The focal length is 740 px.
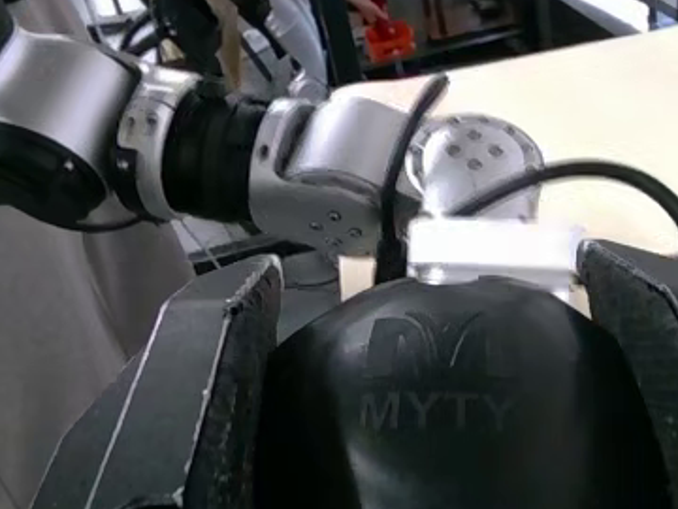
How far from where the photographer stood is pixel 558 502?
0.222 ft

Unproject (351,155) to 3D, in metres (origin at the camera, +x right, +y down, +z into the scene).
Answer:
(0.005, -0.040, 0.298)

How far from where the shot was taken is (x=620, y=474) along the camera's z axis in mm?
71

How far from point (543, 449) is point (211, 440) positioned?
3.1 centimetres

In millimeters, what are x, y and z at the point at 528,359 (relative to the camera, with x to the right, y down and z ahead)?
(19, 11, 76)

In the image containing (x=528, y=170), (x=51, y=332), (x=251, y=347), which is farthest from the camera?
(x=51, y=332)

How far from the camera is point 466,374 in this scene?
75 mm

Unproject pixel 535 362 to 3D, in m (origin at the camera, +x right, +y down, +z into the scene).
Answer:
(0.020, 0.011, 0.076)

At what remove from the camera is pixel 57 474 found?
2.44 inches

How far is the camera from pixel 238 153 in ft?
1.05

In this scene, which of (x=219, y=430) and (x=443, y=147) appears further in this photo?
(x=443, y=147)

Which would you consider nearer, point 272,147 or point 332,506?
point 332,506

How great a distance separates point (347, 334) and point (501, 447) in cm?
2.1

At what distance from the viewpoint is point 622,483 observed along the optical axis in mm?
70

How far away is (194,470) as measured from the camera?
2.41 inches

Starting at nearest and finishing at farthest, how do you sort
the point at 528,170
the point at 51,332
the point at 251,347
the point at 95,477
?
the point at 95,477 → the point at 251,347 → the point at 528,170 → the point at 51,332

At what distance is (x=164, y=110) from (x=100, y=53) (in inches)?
1.59

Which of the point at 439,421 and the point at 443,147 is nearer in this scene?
the point at 439,421

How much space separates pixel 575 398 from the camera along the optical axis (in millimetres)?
74

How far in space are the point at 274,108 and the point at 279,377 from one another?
0.829 ft

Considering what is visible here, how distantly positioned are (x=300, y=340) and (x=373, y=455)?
0.02 m

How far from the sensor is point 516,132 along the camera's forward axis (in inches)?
12.06
